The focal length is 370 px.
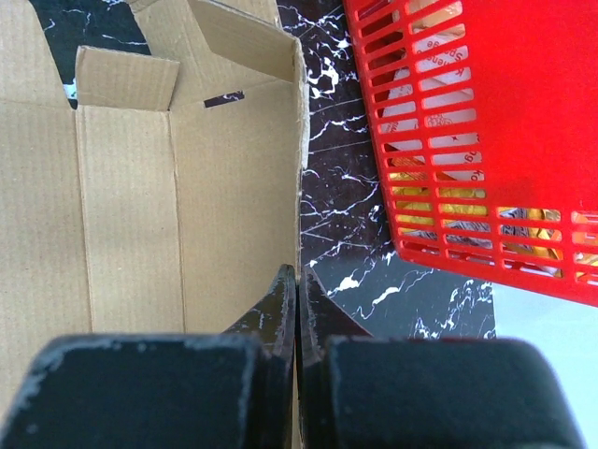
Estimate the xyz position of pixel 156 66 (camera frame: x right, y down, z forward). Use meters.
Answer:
(-0.078, -0.086, 0.194)

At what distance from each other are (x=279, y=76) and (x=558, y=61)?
182 millimetres

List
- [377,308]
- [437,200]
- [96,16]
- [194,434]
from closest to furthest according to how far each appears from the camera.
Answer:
1. [194,434]
2. [96,16]
3. [437,200]
4. [377,308]

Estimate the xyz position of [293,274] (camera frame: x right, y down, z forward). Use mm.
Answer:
(-3, 16, 130)

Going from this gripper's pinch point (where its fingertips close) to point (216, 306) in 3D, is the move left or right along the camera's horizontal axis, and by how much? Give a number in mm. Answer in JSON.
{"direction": "left", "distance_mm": 49}

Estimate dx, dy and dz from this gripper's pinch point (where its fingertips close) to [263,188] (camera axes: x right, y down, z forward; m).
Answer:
(-0.018, -0.040, 0.038)

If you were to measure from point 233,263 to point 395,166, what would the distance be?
0.216m

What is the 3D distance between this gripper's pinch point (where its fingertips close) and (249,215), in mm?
60

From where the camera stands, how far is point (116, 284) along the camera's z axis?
201 mm

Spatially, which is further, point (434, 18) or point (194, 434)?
point (434, 18)

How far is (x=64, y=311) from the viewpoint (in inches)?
7.32

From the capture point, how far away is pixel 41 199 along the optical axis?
0.180 meters

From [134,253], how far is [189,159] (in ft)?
0.204

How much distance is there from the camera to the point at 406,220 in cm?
36.1

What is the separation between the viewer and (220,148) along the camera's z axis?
199mm

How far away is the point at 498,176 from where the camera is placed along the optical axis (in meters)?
0.275

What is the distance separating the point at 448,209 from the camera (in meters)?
0.322

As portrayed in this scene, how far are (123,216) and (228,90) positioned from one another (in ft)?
0.299

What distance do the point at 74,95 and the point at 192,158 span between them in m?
0.067

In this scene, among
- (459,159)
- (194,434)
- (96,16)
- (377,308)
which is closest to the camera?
(194,434)

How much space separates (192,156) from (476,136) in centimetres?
21.3

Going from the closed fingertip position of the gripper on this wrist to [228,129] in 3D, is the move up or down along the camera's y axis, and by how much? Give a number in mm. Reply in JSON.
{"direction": "up", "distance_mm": 72}

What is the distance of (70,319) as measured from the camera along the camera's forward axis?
188 millimetres

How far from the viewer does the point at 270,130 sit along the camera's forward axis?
0.177 meters

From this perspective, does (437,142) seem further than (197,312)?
Yes

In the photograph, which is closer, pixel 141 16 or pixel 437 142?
pixel 141 16

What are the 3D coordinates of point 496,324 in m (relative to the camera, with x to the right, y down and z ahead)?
(0.332, 0.164, 0.622)
